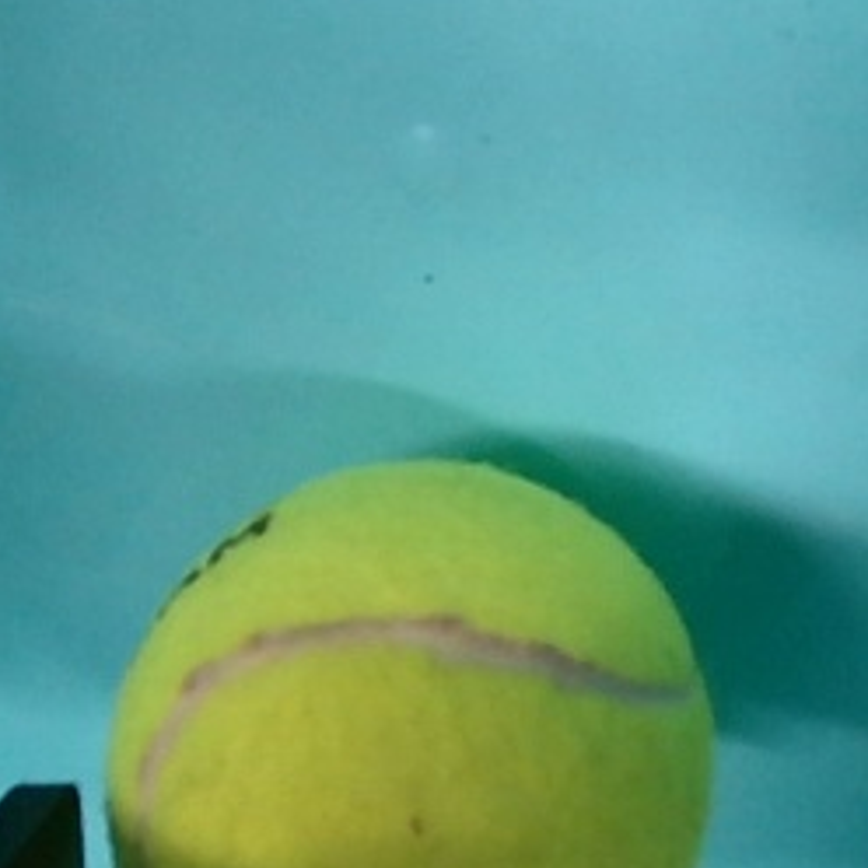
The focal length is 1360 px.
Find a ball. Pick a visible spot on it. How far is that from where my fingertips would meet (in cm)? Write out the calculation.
Where the fingertips would meet: pixel (493, 823), depth ≈ 16.4 cm
Ball: pixel (407, 817), depth ≈ 13.0 cm
Forward = object depth − fingertip depth = 13.0 − 16.4 = -3.4 cm
Right of the fingertips ≈ -0.6 cm
Down from the fingertips ≈ -1.3 cm
Straight-line distance = √(forward² + right² + down²) = √((-3.4)² + (-0.6)² + (-1.3)²) = 3.7 cm
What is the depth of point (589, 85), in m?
0.149
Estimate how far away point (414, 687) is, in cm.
13.2
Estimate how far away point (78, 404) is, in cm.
17.7
